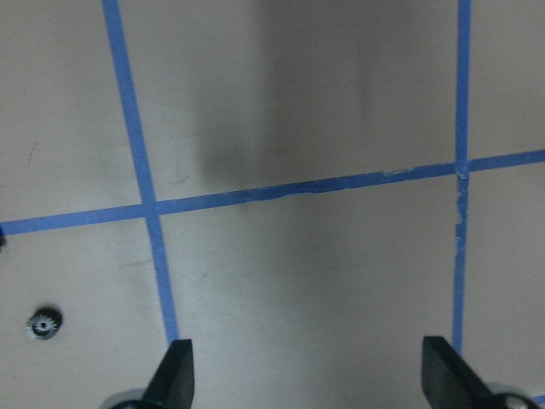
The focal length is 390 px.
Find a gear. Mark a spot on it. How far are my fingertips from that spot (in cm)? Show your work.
Where the fingertips would meet: pixel (305, 347), depth ≈ 16.0 cm
Gear: pixel (44, 324), depth ≈ 30.0 cm
Forward = object depth − fingertip depth = 30.0 − 16.0 = 14.0 cm
Right of the fingertips ≈ -18.9 cm
Down from the fingertips ≈ 3.4 cm
Distance = √(forward² + right² + down²) = √(14.0² + (-18.9)² + 3.4²) = 23.8 cm
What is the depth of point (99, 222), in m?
0.286
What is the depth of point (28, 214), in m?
0.278
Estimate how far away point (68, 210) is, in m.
0.281
